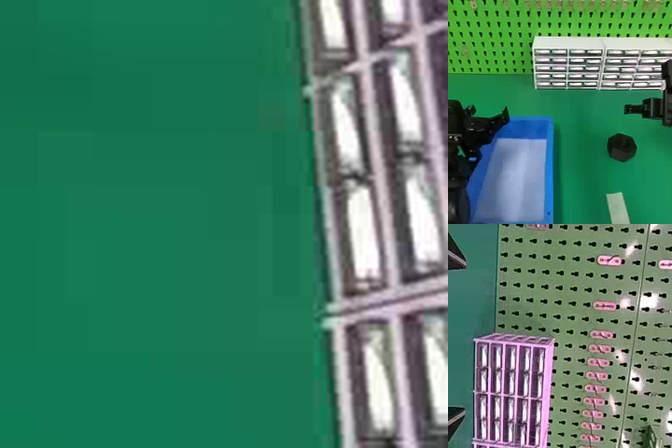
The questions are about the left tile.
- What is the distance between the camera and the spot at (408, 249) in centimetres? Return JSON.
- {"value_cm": 46.8}
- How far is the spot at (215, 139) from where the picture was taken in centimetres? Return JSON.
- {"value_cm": 47.5}
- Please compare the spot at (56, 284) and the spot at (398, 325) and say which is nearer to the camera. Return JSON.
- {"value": "spot at (56, 284)"}
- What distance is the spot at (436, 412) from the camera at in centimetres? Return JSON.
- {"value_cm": 42.9}
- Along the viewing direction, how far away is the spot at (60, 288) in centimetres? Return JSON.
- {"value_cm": 37.3}
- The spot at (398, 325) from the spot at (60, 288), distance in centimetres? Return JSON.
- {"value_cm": 20.9}
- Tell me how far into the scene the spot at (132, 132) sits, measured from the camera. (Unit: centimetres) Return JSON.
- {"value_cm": 43.2}
